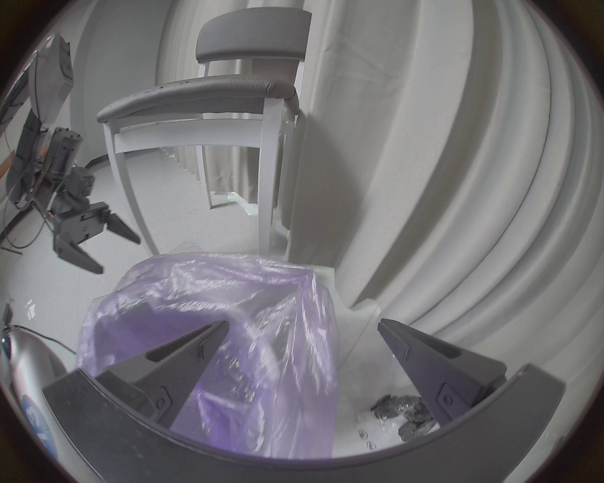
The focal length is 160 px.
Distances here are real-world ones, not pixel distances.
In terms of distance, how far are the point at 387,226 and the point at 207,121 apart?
332 millimetres

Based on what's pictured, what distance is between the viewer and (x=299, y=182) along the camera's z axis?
13.18 inches

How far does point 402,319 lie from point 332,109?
1.461 ft

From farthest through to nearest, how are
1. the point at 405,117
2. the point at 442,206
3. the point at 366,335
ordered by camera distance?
the point at 366,335 → the point at 442,206 → the point at 405,117

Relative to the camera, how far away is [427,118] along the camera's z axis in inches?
6.35

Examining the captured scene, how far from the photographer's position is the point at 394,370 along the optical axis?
30.0 centimetres

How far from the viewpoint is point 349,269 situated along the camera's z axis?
39.1 cm

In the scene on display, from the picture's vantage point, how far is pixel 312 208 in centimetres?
37.7

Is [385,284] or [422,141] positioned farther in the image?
[385,284]

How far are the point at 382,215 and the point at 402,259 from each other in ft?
0.39

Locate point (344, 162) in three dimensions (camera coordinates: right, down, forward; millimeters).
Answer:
(86, -161, 304)

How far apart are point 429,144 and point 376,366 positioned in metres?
0.46

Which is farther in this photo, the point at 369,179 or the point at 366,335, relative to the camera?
the point at 366,335

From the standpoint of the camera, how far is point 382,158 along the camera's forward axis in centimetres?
28.4

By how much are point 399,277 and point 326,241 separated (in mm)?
212

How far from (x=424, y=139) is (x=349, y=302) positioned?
0.38 metres

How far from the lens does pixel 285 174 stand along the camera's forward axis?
0.56m

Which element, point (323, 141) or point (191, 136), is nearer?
point (191, 136)

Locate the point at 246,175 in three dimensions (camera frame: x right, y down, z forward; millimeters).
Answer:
(-237, -281, 644)

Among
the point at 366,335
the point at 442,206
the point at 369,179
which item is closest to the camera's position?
the point at 442,206

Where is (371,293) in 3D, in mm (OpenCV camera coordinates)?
(179, 135, 393)

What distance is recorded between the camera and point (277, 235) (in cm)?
62.1

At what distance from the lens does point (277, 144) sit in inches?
8.17
